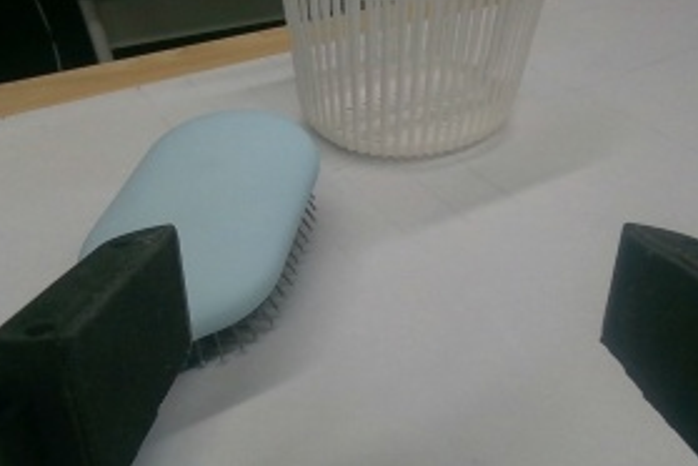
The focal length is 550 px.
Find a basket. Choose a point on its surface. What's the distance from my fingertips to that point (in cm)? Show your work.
Where the fingertips would meet: pixel (394, 267), depth: about 10.8 cm
Basket: pixel (409, 56), depth: about 24.9 cm
Forward = object depth - fingertip depth = 24.9 - 10.8 = 14.1 cm
Right of the fingertips: about 1.3 cm
Down from the fingertips: about -10.3 cm
Total distance = sqrt(forward^2 + right^2 + down^2) = sqrt(14.1^2 + 1.3^2 + (-10.3)^2) = 17.5 cm
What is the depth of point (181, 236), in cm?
18.5
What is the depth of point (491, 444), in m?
0.175
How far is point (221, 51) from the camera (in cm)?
42.1
